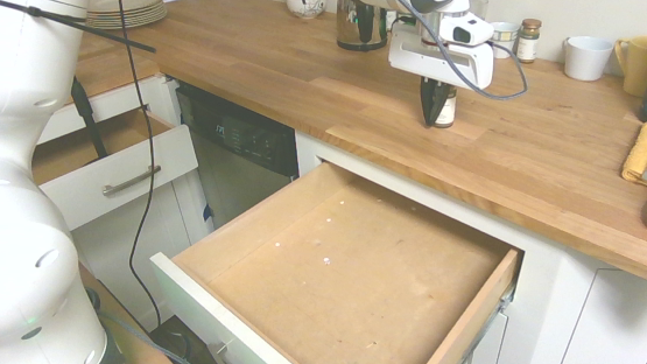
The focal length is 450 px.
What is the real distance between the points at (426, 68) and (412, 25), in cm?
8.3
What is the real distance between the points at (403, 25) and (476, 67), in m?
0.168
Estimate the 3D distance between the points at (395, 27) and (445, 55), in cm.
12.2
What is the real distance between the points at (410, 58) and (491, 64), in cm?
14.8
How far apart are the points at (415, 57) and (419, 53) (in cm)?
1.2
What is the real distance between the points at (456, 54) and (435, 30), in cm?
5.5
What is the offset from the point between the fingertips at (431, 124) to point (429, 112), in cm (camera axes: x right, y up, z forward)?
-0.6, 2.1, -1.3
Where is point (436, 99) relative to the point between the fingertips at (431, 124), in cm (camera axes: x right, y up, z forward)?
0.2, 4.2, -4.2
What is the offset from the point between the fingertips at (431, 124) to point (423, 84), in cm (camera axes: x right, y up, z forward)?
-2.1, 7.1, -3.5
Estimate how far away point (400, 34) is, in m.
0.818
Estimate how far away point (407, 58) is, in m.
0.828
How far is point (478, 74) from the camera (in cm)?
73.6
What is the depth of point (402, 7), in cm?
66.6
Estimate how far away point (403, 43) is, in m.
0.824
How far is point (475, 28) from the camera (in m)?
0.720
